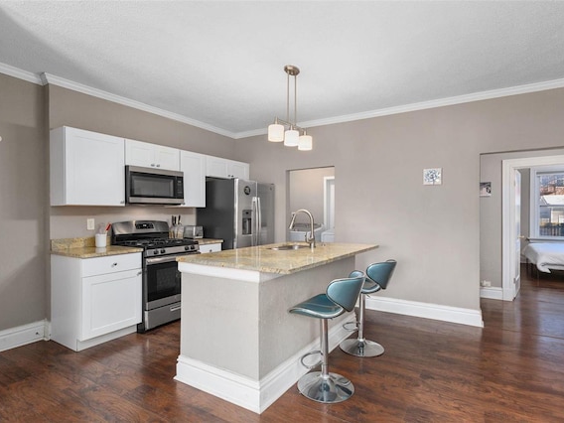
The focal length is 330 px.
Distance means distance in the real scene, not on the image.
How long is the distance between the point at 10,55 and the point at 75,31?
871mm

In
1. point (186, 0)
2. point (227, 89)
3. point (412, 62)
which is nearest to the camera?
point (186, 0)

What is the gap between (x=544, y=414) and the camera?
2082mm

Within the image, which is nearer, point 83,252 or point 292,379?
point 292,379

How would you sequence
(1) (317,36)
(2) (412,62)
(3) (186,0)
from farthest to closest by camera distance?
(2) (412,62) > (1) (317,36) > (3) (186,0)

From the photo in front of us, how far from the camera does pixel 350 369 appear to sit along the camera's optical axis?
8.74 feet

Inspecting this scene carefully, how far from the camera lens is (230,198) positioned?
455 cm

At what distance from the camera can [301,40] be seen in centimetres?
258

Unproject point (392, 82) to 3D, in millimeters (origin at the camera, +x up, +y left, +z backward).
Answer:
(1324, -1139, -3439)

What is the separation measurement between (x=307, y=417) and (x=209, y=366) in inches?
30.2

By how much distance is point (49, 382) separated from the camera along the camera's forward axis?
2437mm

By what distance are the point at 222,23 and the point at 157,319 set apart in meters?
2.91

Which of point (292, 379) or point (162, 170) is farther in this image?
point (162, 170)

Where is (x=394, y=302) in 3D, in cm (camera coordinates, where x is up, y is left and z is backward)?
(-115, -142, -422)

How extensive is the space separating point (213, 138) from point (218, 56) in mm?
2435

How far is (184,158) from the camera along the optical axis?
14.1ft

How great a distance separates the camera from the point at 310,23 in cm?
236

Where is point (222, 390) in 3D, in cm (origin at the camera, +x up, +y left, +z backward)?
(-122, 40, -226)

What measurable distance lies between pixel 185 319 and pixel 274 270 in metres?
1.00

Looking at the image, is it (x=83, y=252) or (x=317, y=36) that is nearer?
(x=317, y=36)

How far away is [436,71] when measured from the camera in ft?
10.4

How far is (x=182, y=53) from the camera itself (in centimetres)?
279

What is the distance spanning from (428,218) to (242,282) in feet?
9.03
